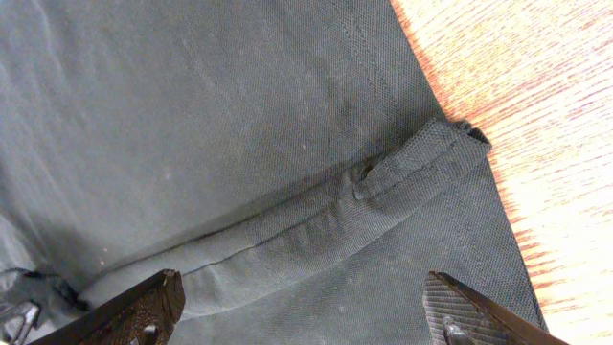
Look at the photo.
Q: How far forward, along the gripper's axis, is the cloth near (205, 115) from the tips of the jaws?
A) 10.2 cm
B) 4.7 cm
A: A)
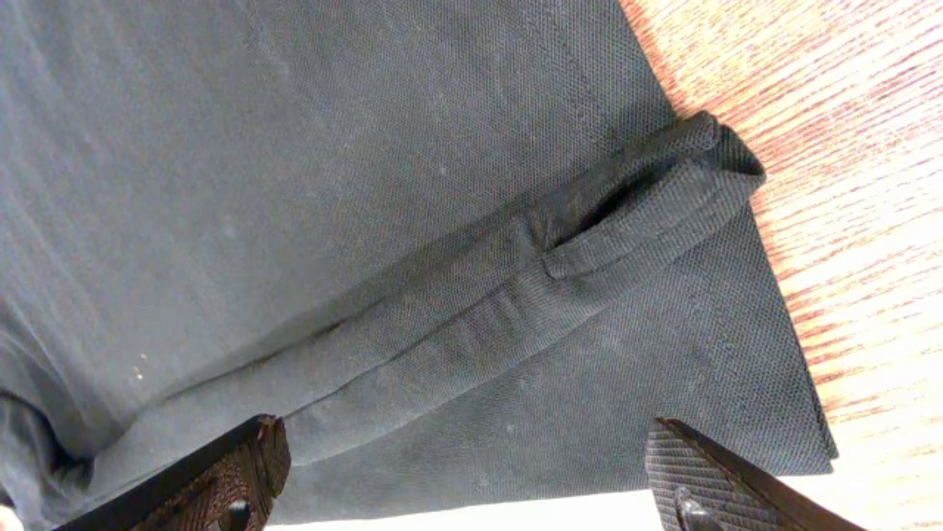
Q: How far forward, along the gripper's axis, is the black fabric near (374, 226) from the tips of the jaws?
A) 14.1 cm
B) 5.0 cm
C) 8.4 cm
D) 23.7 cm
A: C)
